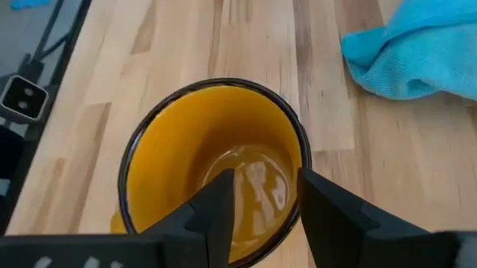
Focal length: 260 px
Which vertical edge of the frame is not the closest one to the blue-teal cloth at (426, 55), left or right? Left
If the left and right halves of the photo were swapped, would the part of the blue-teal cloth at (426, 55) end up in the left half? Yes
